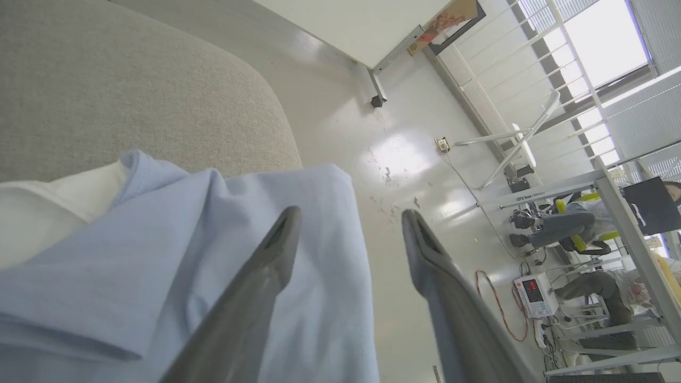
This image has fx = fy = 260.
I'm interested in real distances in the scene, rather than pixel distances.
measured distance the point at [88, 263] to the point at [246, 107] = 8.9 inches
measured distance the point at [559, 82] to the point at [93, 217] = 143.7 inches
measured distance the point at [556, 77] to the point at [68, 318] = 143.6 inches
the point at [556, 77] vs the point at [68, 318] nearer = the point at [68, 318]
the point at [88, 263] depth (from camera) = 4.9 inches
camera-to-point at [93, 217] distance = 5.9 inches
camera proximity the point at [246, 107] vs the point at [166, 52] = the point at [166, 52]
